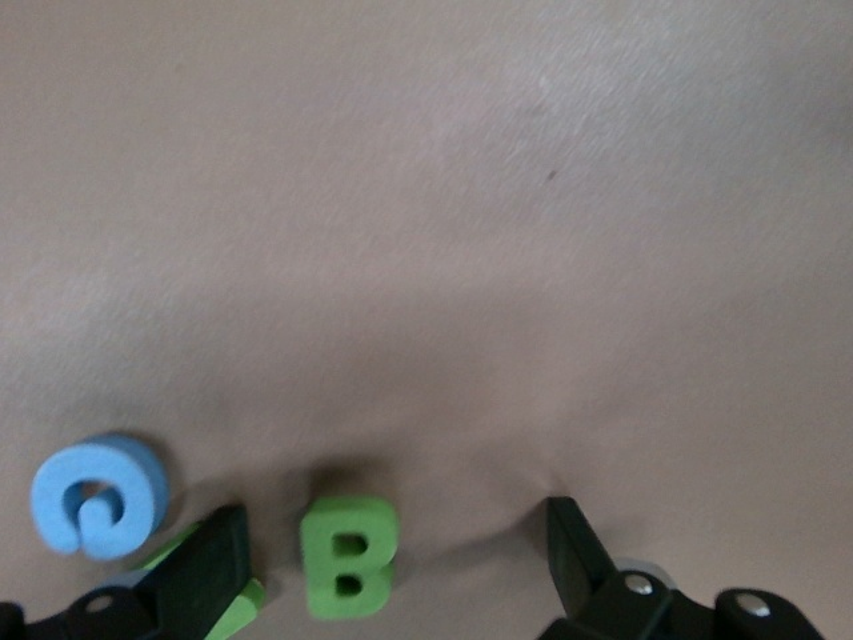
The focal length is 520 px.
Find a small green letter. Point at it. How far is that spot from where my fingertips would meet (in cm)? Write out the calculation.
Where the fingertips would meet: at (395, 510), depth ≈ 16.4 cm
Small green letter: at (348, 534), depth ≈ 14.0 cm
Forward = object depth - fingertip depth = 14.0 - 16.4 = -2.4 cm
Right of the fingertips ≈ -1.1 cm
Down from the fingertips ≈ -0.2 cm
Distance = √(forward² + right² + down²) = √((-2.4)² + (-1.1)² + (-0.2)²) = 2.6 cm
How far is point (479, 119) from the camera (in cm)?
12.6
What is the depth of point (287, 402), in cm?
13.6
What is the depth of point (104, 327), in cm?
13.2
